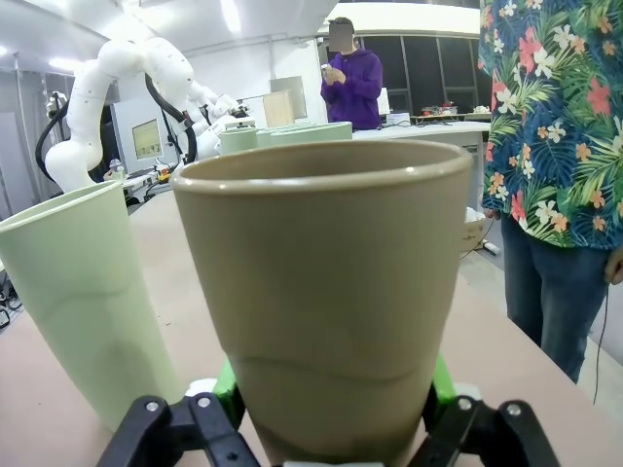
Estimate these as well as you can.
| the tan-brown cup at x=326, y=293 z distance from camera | 65 millimetres |
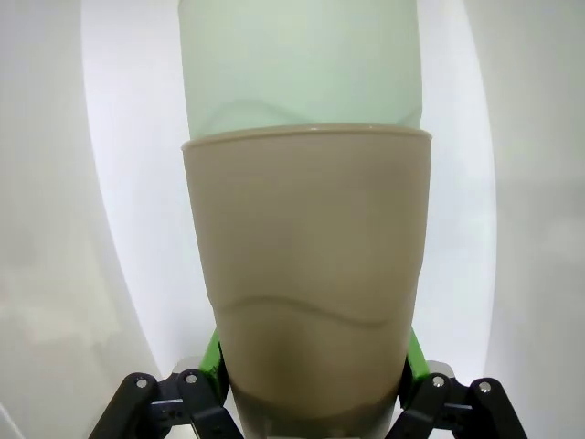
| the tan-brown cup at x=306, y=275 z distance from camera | 71 millimetres |
